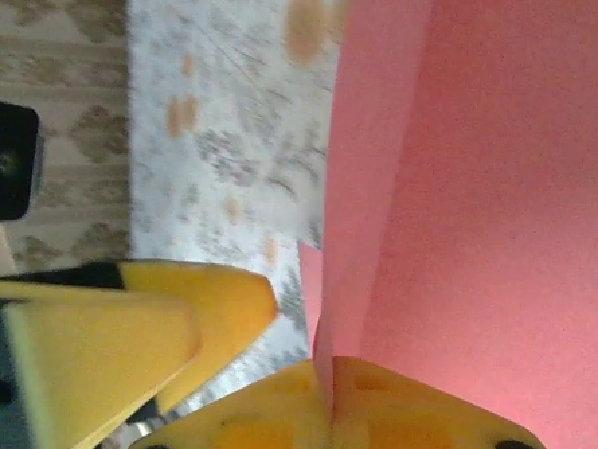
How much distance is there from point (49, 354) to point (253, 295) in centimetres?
7.9

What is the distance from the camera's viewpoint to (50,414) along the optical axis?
11.3cm

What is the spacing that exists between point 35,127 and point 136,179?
392 mm

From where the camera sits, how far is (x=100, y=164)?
63.3 cm

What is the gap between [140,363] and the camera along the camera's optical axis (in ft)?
0.403

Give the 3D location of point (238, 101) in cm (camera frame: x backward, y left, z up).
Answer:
(-34.6, 4.0, 8.2)

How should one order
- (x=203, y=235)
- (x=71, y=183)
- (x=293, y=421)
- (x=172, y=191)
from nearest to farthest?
(x=293, y=421) → (x=203, y=235) → (x=172, y=191) → (x=71, y=183)

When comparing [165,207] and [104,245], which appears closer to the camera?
[165,207]

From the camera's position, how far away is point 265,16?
0.306 m

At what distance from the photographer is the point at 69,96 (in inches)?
23.71

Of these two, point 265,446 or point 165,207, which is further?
point 165,207

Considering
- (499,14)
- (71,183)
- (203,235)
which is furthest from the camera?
(71,183)

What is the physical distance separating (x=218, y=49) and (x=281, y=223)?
0.145m

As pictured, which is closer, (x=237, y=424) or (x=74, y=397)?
(x=237, y=424)

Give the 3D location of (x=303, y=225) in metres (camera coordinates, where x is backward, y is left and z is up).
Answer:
(-0.289, -0.002, 0.000)

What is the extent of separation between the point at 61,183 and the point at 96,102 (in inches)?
4.02

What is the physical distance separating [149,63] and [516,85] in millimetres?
441

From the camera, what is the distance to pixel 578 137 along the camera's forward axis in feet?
0.433

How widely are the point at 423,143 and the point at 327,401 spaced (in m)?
0.093

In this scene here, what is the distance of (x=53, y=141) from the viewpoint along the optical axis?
603mm

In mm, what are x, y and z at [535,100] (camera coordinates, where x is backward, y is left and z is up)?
(-136, -64, 33)

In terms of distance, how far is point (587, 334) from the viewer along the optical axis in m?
0.142

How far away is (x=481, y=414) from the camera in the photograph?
7.0 centimetres
